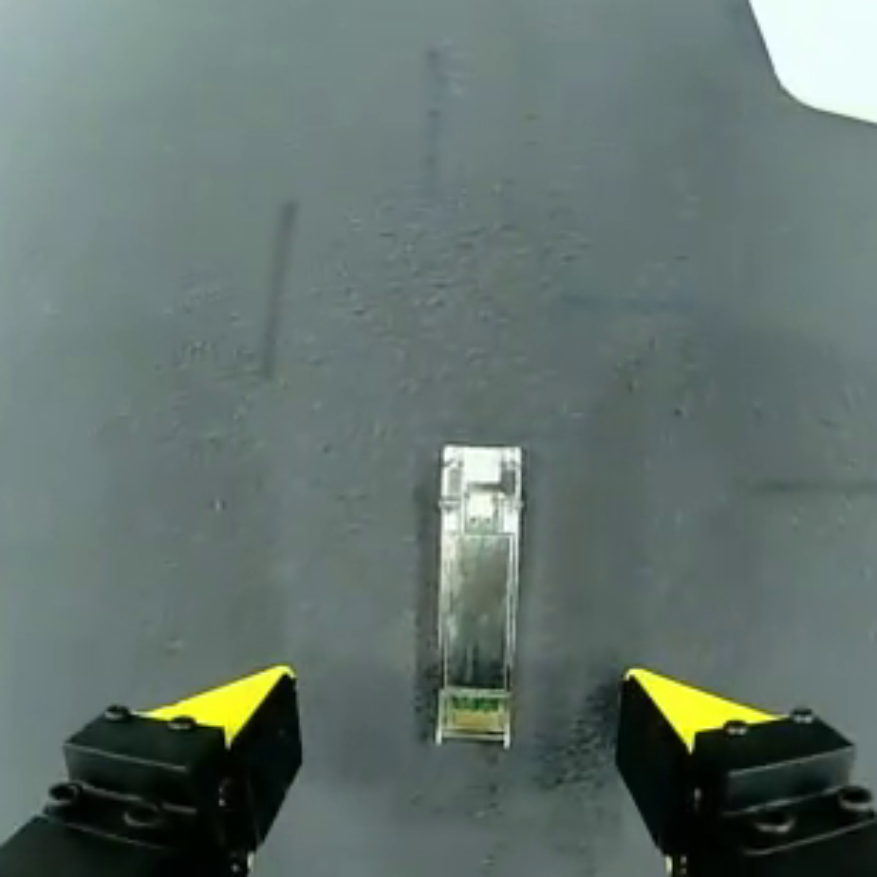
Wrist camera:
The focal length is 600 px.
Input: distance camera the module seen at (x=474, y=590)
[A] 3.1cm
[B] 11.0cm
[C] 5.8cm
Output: B
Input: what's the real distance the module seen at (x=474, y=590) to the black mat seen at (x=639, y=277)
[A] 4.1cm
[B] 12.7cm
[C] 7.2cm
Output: C
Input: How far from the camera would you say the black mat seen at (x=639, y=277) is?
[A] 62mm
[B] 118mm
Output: B
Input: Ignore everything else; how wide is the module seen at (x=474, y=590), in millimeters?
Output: 16mm
